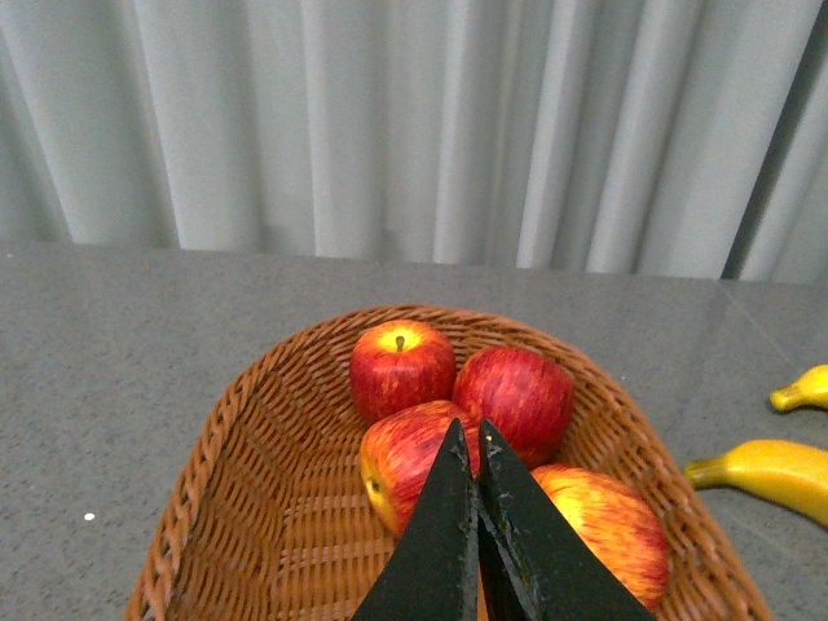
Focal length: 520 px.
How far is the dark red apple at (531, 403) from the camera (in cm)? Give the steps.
Physical span ≈ 6.6 cm
Edges: (474, 354), (565, 433)
Span in the image = sqrt((565 - 474)^2 + (433 - 354)^2) = 121 px
Distance = focal length * physical span / span in the image = 520 * 6.6 / 121 = 28.4 cm
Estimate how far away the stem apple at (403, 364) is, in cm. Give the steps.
Physical span ≈ 6.4 cm
Edges: (351, 381), (452, 349)
Span in the image = sqrt((452 - 351)^2 + (381 - 349)^2) = 106 px
Distance = focal length * physical span / span in the image = 520 * 6.4 / 106 = 31.4 cm
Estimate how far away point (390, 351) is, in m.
0.308
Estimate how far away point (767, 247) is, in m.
0.590
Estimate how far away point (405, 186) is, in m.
0.593
